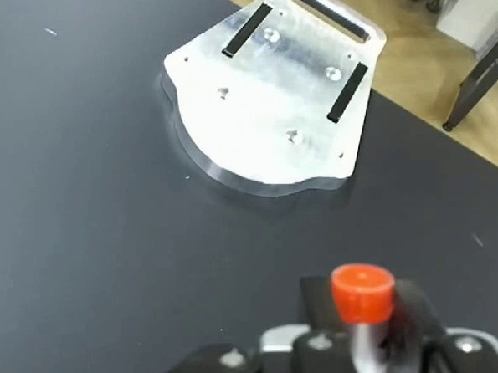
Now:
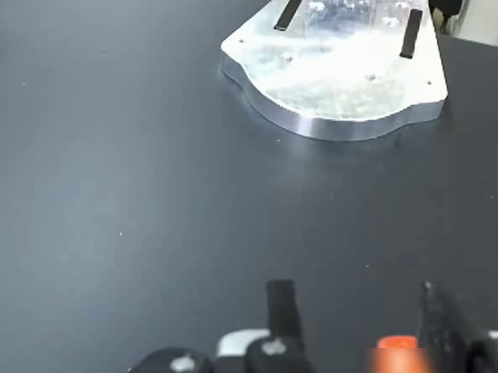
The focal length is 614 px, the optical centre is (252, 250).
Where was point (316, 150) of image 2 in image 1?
[221, 196]
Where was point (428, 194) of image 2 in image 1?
[299, 267]
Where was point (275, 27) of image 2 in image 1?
[224, 50]
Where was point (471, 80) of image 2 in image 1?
[385, 153]
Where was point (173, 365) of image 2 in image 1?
on the gripper
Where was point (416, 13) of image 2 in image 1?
[361, 69]
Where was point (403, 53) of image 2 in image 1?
[330, 115]
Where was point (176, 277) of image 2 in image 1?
[51, 302]
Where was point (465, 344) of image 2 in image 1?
on the gripper
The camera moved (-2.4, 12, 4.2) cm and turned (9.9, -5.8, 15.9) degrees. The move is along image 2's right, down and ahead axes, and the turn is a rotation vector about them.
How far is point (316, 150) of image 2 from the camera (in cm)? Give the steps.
Same point in image 1: (221, 196)
Lens distortion: small
With the camera's turn undone = (221, 196) rotated by (-9.9, 5.8, -15.9) degrees = (284, 303)
Disparity in y = 303 - 150 = 153 px
Pixels from centre = 303 - 250 = 53 px
Depth = (focal length * move down - pixels from centre * move ahead) / disparity = (614 * 12 - 53 * 4.2) / 153 = (7368 - 222.6) / 153 = 7145.4 / 153 = 46.7 cm
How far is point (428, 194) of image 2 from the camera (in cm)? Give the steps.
Same point in image 1: (299, 267)
Lens distortion: small
With the camera's turn undone = (299, 267) rotated by (-9.9, 5.8, -15.9) degrees = (381, 352)
Disparity in y = 352 - 194 = 158 px
Pixels from centre = 352 - 250 = 102 px
Depth = (focal length * move down - pixels from centre * move ahead) / disparity = (614 * 12 - 102 * 4.2) / 158 = (7368 - 428.4) / 158 = 6939.6 / 158 = 43.9 cm
